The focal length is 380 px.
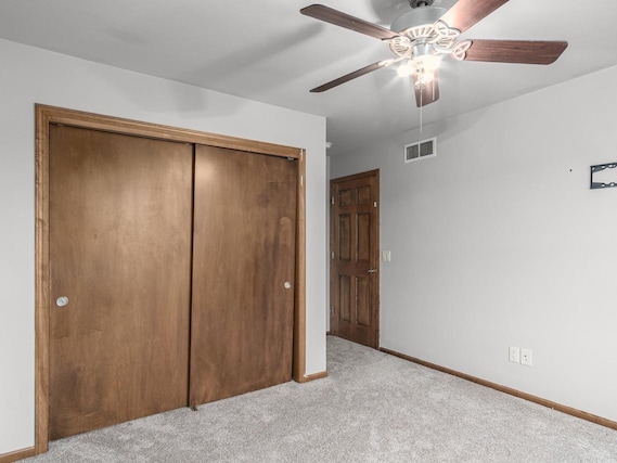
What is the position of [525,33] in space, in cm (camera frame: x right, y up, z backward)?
(116, 106, -199)

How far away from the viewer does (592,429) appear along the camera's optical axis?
2408 mm

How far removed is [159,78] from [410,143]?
244cm

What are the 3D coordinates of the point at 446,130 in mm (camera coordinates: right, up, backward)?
(1311, 959, -3571)

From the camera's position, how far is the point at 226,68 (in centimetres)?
254

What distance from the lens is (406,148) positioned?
13.1 feet

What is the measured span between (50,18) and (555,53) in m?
2.41

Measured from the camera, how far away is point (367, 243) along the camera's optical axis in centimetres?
446

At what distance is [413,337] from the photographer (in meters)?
3.85

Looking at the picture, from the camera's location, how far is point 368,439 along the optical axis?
92.5 inches

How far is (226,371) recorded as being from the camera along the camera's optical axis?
9.80 ft

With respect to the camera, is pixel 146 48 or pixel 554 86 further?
pixel 554 86

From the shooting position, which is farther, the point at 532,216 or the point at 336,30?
the point at 532,216

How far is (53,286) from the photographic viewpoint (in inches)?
93.9

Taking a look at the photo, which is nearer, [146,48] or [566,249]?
[146,48]

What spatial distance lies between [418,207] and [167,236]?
2.41m

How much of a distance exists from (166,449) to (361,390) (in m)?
1.52

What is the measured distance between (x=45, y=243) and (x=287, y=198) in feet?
5.72

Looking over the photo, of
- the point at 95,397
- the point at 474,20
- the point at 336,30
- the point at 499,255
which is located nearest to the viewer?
the point at 474,20

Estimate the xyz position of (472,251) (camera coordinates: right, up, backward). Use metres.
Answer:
(1.45, -0.17, -3.32)

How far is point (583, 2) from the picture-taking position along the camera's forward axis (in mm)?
1743

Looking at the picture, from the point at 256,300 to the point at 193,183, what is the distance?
1.06 m

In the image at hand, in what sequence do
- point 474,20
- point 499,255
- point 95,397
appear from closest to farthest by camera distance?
point 474,20 < point 95,397 < point 499,255
